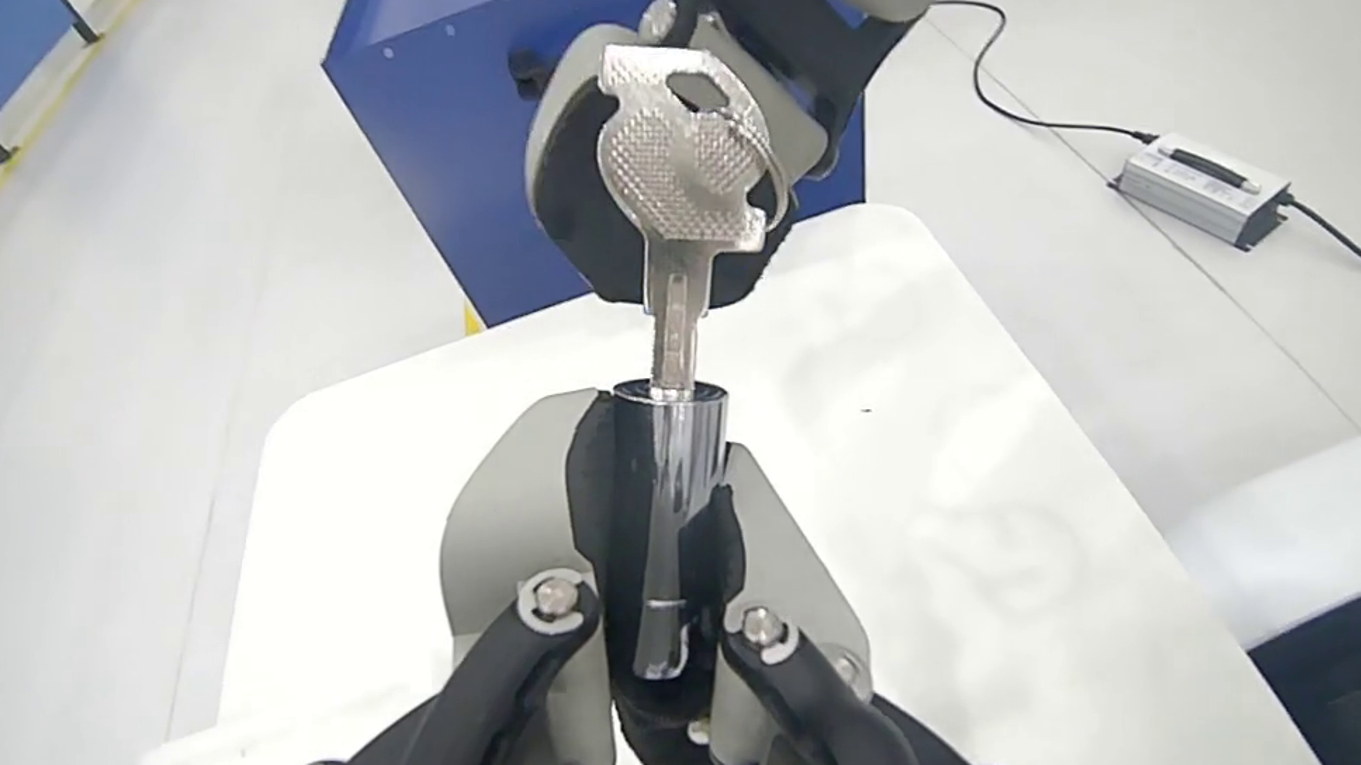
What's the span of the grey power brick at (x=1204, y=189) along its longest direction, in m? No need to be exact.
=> About 0.28m
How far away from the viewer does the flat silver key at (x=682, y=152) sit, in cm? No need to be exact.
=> About 10cm
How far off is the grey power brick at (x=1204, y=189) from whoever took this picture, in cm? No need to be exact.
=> About 120cm
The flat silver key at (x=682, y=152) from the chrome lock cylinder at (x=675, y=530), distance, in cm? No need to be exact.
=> About 6cm
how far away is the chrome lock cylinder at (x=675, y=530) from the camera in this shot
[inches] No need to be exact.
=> About 5in
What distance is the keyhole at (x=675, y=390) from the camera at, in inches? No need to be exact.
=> About 4in
